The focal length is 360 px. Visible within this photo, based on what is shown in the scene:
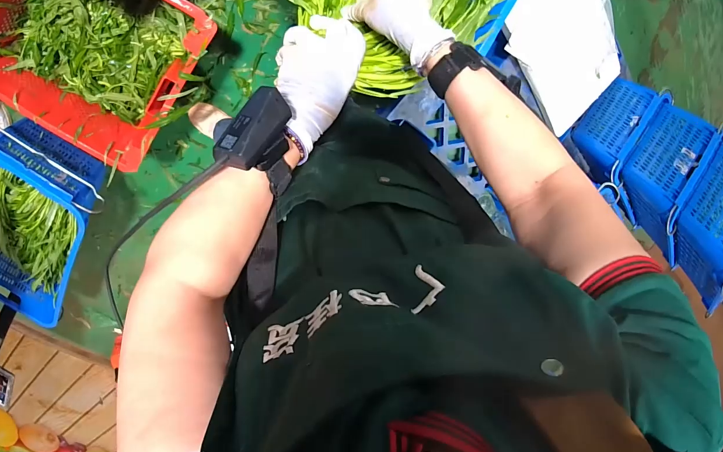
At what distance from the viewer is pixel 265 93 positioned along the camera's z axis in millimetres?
253

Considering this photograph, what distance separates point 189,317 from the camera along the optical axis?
19.9cm

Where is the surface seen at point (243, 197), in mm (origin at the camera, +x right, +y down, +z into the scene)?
(-91, -22, 267)

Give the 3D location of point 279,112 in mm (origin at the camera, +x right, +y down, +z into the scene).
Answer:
(-62, -88, 262)

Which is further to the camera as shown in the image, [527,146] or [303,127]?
[303,127]

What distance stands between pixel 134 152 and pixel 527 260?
2.712ft

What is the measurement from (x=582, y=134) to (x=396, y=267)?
4.283ft

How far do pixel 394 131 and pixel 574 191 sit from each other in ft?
0.984

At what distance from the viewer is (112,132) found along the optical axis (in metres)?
0.746

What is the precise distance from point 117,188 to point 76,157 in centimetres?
25.8

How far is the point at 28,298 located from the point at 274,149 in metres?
1.318

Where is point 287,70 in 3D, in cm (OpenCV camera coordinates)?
(-6.9, -15.0, 31.9)

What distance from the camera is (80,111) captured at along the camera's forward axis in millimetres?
698

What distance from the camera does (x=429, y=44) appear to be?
30.7 centimetres

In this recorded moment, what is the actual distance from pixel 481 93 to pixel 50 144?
43.05 inches

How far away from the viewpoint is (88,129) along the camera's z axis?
69.1cm

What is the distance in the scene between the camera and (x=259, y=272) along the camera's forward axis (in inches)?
11.92

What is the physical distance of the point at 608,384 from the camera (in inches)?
5.16

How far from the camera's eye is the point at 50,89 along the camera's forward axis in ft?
2.131
